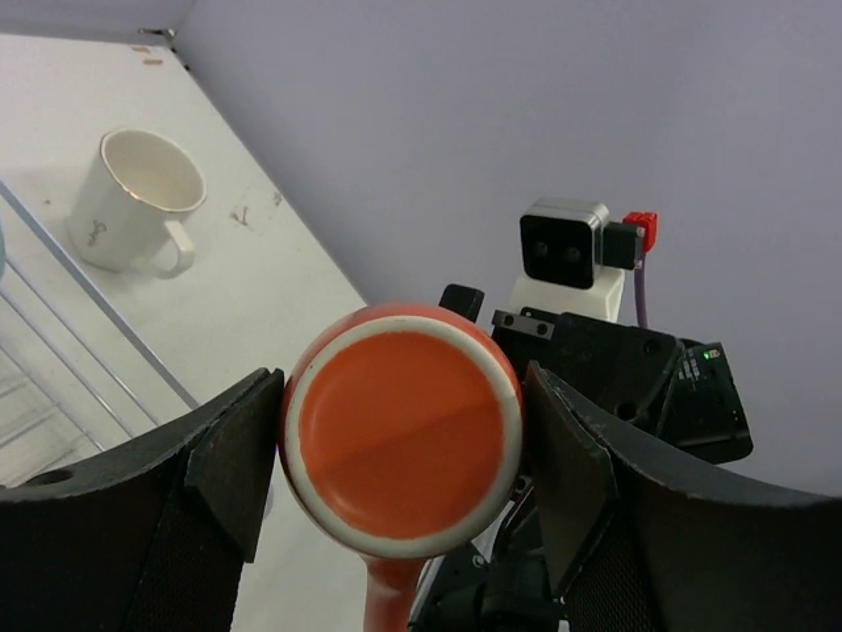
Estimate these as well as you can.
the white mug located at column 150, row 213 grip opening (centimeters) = 8.6
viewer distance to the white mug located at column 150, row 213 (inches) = 15.6
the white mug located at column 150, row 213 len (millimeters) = 121
